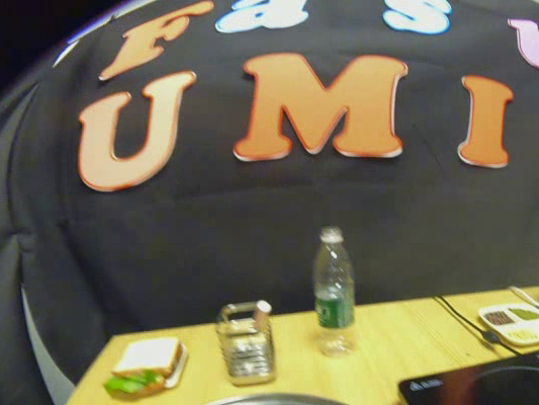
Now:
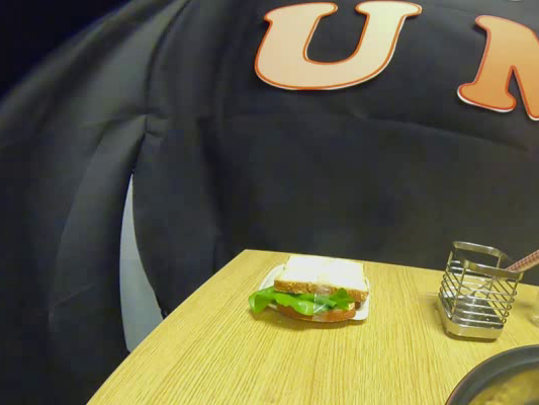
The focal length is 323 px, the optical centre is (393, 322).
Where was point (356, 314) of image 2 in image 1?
[167, 383]
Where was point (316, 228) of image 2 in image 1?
[165, 302]
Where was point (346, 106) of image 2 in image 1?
[153, 195]
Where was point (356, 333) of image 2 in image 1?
[171, 397]
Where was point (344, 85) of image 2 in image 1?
[145, 177]
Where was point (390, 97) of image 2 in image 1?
[184, 175]
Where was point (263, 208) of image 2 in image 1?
[124, 294]
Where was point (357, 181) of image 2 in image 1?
[180, 257]
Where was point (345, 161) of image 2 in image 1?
[166, 243]
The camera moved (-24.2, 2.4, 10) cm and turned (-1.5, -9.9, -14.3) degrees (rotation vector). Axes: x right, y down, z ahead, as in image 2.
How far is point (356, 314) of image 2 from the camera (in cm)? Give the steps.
In image 1: (167, 383)
Lens distortion: too large to triangulate
Estimated depth ≈ 34.9 cm
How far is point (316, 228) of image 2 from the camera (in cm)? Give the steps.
In image 1: (165, 302)
Lens distortion: too large to triangulate
Estimated depth ≈ 61.5 cm
